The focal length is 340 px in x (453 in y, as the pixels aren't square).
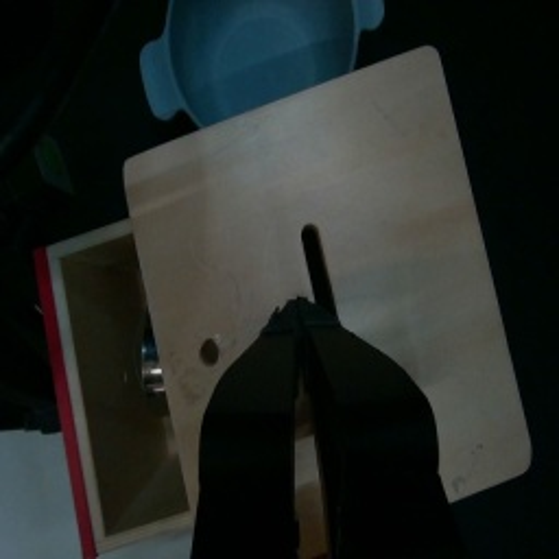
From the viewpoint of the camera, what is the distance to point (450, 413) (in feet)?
0.510

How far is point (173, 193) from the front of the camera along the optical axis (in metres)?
0.158

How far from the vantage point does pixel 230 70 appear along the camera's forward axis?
25.8 centimetres

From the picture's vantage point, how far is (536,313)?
0.859 feet

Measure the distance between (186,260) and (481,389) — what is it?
0.143 metres

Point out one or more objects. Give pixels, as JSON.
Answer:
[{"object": "cutter", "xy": [149, 363]}]

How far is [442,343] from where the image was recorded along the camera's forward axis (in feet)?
0.513

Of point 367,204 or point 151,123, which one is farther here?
point 151,123

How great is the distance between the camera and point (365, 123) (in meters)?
0.160

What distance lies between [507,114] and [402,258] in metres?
0.185

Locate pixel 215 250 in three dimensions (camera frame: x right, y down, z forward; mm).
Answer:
(-29, -10, 157)

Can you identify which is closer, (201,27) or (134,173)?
(134,173)

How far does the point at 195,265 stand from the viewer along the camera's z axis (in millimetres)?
157

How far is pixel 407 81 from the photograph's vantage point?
161mm

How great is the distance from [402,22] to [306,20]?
7.6cm

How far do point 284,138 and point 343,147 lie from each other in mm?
28

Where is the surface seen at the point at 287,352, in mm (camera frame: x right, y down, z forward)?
(2, 16, 99)
